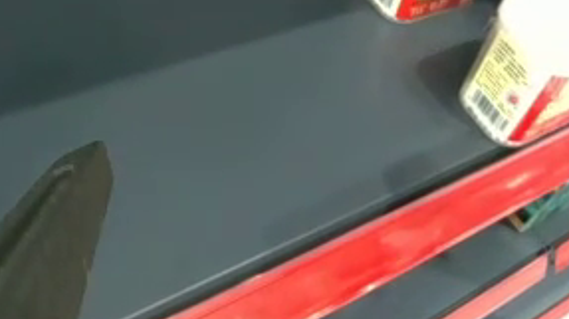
What depth does the camera see the red price rail located at <338, 276> at?
~336 mm

quick check: point <397, 314> or point <284, 286> closer to cam?
point <284, 286>

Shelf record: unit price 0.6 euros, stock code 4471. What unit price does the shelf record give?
The unit price is 0.6 euros.

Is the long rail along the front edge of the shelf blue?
No, the rail is red.

Along the viewing direction, how far away is point <6, 139>?
~342 mm

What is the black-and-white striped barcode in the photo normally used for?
It is scanned to identify a product, such as at a checkout.

What is the true 3D distance from point <6, 139> to the red price rail located at <338, 276>?
~184 mm

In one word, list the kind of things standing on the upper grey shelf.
Tubs

